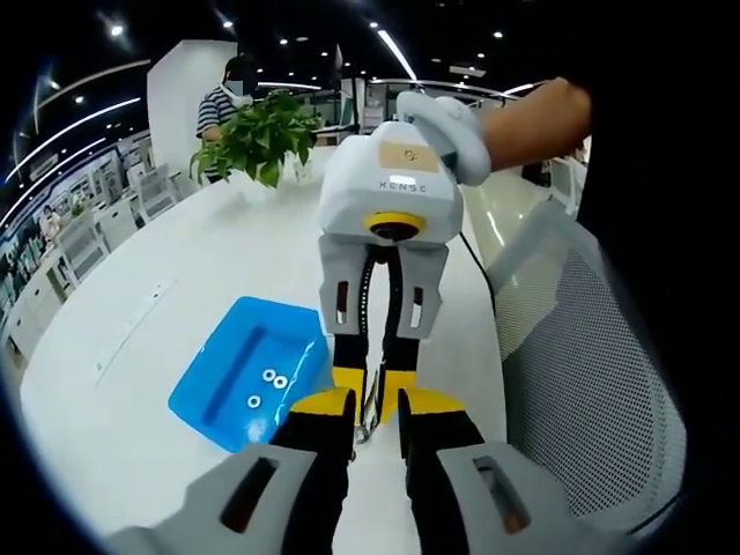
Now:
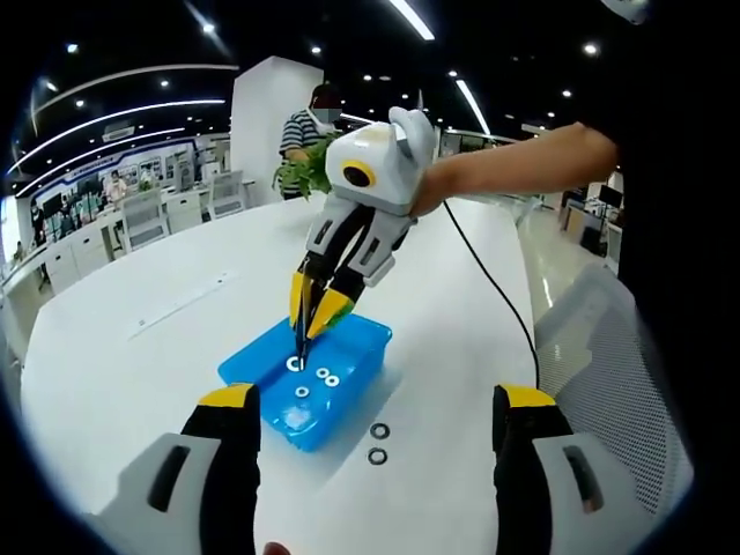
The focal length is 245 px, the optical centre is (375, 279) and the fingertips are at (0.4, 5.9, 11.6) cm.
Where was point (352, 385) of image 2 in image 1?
[301, 382]
